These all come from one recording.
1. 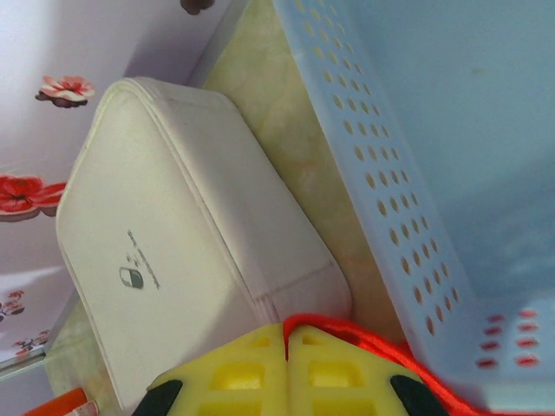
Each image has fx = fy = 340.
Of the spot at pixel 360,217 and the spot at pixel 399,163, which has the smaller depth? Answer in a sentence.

Pretty sure it's the spot at pixel 360,217.

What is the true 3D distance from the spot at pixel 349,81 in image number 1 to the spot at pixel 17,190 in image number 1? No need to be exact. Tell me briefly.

Best guess: 38 cm.

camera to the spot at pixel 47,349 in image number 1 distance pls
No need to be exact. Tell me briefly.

Depth: 76 cm.

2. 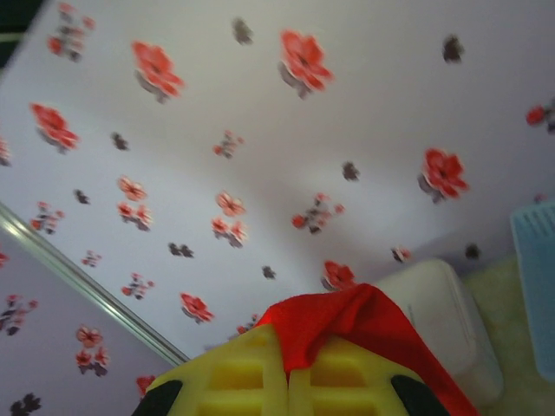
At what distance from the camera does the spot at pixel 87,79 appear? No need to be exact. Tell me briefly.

Looks like 68 cm.

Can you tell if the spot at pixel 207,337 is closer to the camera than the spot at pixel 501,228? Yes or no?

No

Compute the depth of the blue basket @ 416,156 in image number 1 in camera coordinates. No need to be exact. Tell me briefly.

Around 21 cm.

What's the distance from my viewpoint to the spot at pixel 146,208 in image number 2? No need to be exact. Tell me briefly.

Estimated at 82 cm.

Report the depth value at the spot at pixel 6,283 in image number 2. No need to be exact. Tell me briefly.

Depth: 83 cm.

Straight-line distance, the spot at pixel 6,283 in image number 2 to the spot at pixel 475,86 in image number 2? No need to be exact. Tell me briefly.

Looks like 111 cm.

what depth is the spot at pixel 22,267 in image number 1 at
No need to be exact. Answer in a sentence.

I'd estimate 49 cm.

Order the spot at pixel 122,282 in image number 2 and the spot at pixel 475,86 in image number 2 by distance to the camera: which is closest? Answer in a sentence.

The spot at pixel 475,86 in image number 2 is closer to the camera.

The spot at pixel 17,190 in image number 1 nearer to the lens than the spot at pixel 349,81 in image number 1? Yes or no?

No

